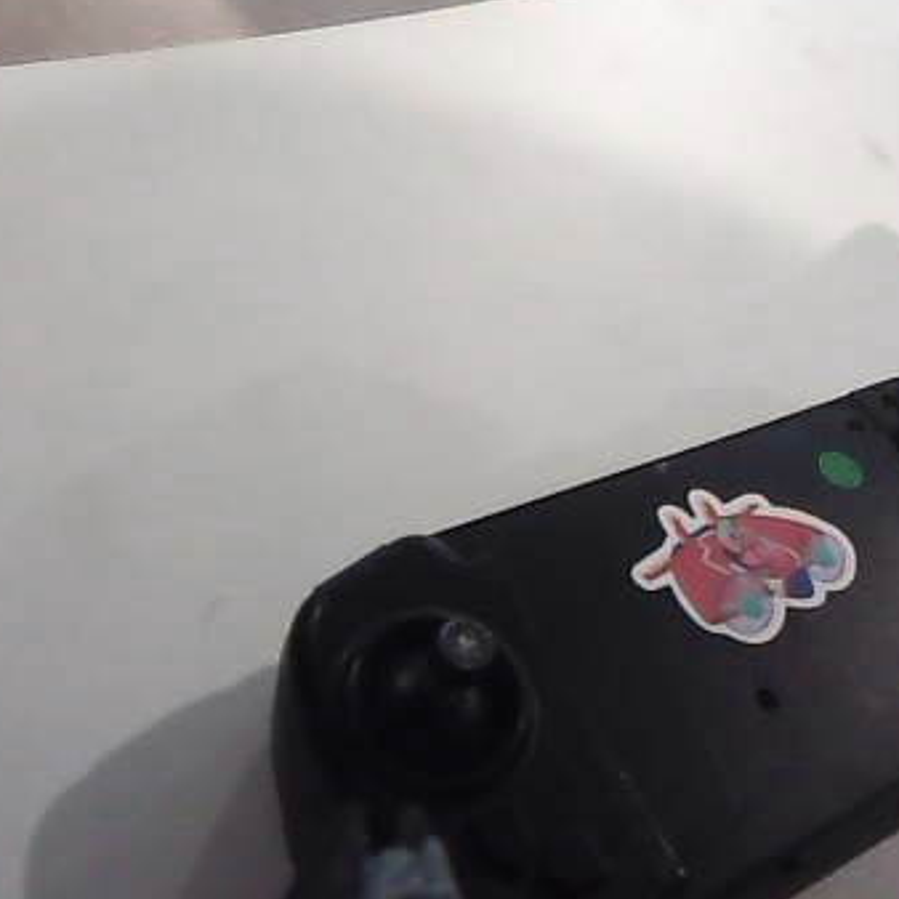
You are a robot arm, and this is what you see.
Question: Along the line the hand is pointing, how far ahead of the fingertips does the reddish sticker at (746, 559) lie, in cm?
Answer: 13.3 cm.

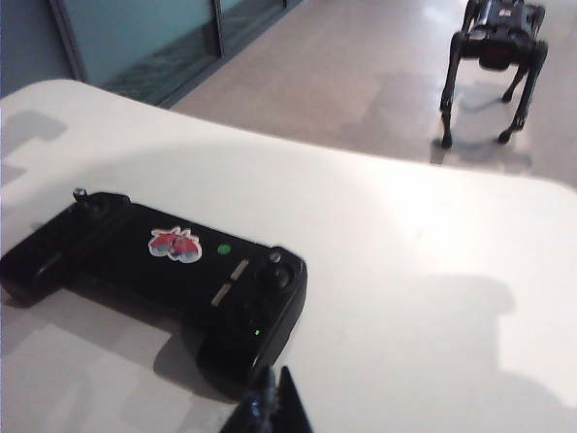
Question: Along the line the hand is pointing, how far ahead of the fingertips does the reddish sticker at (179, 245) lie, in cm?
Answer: 21.4 cm.

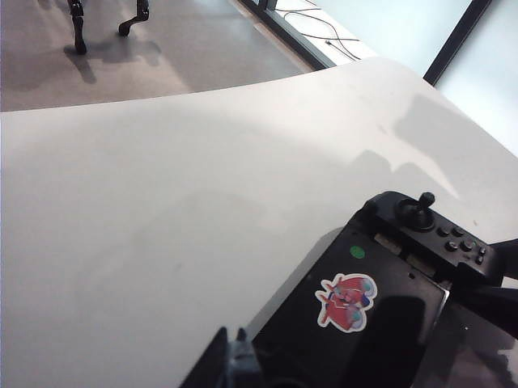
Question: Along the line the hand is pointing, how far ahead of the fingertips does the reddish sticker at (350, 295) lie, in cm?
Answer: 10.9 cm.

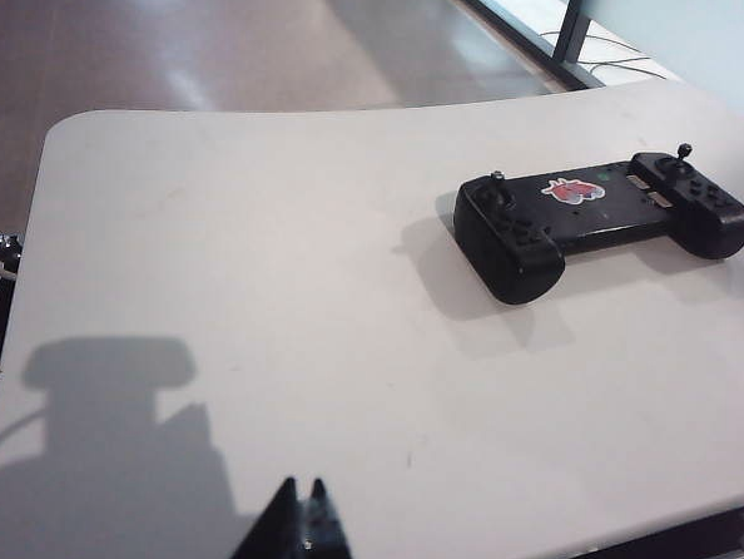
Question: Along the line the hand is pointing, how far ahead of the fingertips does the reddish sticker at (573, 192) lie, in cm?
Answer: 36.6 cm.

